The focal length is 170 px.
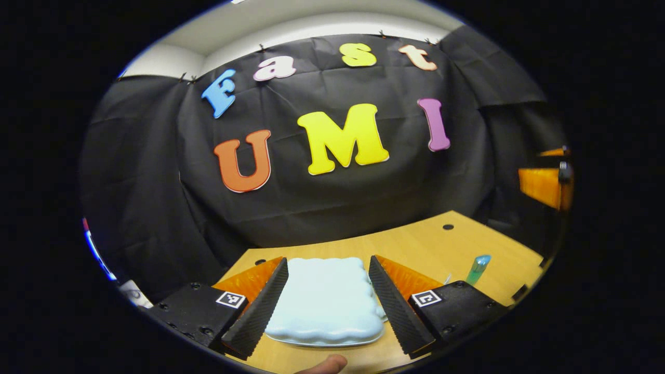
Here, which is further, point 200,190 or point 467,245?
point 200,190

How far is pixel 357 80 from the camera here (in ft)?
1.976

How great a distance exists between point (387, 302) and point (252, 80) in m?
1.008

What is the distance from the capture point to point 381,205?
682 mm

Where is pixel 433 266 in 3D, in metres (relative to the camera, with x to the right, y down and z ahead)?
(0.308, 0.261, 0.389)

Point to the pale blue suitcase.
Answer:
(324, 301)

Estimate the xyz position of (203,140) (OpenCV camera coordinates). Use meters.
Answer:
(-0.651, -0.290, 0.624)

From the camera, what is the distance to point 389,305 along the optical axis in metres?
0.074

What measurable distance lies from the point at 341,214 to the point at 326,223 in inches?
3.02

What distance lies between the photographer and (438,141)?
0.631 metres

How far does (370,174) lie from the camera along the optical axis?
649mm

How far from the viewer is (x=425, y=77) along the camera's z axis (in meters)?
0.600

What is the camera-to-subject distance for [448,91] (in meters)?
0.594

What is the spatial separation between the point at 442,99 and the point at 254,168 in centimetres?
102.0

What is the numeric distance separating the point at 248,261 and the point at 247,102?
0.825 metres

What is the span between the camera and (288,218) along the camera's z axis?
0.674 meters

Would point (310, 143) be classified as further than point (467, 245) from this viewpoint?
Yes

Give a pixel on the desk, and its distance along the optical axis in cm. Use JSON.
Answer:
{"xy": [415, 244], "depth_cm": 53.1}
